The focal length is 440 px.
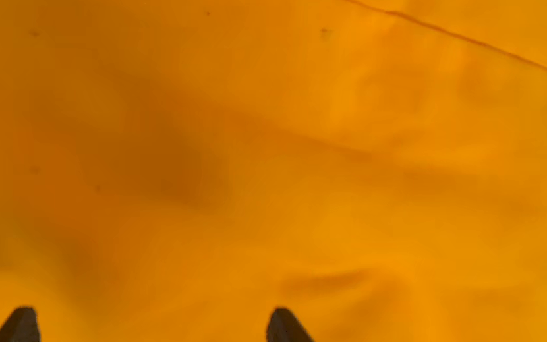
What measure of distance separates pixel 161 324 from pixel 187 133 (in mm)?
52

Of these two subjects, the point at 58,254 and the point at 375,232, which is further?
the point at 375,232

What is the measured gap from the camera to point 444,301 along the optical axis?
0.15 metres

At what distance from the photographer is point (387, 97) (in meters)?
0.14

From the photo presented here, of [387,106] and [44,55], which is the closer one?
[44,55]

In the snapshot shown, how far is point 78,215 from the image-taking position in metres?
0.12

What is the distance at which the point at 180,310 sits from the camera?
0.13m

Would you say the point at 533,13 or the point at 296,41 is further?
the point at 533,13

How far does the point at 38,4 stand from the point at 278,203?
0.08m

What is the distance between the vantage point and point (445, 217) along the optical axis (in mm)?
148

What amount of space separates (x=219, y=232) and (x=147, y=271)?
0.074 feet

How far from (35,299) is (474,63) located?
0.14 meters

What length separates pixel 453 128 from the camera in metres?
0.14

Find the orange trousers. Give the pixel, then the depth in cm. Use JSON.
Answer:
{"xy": [212, 100], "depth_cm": 12.0}

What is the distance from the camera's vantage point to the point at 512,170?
0.15 metres

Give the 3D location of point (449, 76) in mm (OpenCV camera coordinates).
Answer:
(48, -26, 140)

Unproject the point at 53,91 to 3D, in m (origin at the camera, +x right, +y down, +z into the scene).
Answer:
(-0.056, -0.018, 0.103)

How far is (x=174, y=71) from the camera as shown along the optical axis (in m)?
0.11
